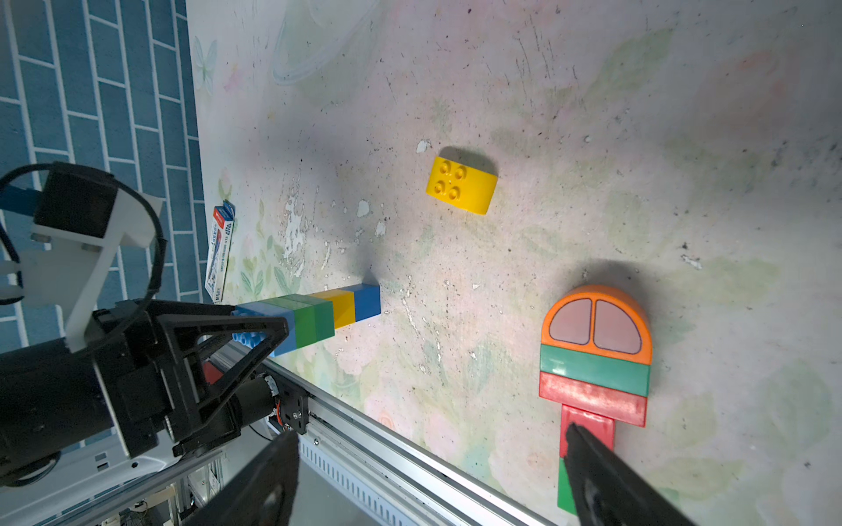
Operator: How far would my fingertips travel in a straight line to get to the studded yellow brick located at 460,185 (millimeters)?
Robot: approx. 195 millimeters
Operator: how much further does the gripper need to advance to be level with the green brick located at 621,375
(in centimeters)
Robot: approx. 7.3 centimeters
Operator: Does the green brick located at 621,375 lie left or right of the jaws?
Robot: right
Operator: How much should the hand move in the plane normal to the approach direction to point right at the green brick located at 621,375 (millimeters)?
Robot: right: 118 millimeters, down: 45 millimeters
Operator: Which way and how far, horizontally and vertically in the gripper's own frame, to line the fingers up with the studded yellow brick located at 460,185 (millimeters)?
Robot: right: 28 millimeters, up: 38 millimeters
